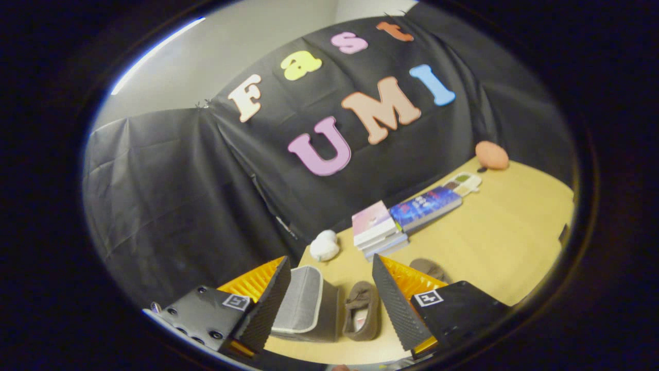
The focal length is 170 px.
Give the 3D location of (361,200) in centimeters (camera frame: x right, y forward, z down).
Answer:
(16.6, 101.0, 5.5)

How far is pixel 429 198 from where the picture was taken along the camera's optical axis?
0.679 m

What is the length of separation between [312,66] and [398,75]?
1.676ft

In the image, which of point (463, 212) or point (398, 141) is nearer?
point (463, 212)

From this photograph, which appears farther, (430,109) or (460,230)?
(430,109)

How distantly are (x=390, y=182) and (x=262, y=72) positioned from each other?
3.803 feet

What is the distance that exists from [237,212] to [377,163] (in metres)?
0.866

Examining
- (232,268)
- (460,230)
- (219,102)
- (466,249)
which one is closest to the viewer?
(466,249)

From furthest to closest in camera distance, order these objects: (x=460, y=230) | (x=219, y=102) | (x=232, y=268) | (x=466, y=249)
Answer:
(x=219, y=102) > (x=232, y=268) > (x=460, y=230) > (x=466, y=249)

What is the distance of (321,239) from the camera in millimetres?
820

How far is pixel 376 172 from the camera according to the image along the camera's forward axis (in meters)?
0.939

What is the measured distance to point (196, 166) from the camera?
2.323 ft

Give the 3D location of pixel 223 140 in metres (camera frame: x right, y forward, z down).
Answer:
(-0.743, 0.905, -0.394)

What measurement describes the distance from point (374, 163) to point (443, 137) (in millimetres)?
480

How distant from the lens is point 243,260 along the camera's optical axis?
71.4 centimetres

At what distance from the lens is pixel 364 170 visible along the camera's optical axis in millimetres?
941

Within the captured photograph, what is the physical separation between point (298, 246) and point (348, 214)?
0.437 meters

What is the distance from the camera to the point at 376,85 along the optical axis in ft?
2.425

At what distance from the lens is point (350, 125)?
0.852 m

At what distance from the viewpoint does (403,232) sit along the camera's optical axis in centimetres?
60.8

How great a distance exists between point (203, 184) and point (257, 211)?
383 mm

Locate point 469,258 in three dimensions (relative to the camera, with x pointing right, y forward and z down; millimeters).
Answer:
(392, 331, 221)

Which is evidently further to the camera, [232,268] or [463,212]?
[232,268]
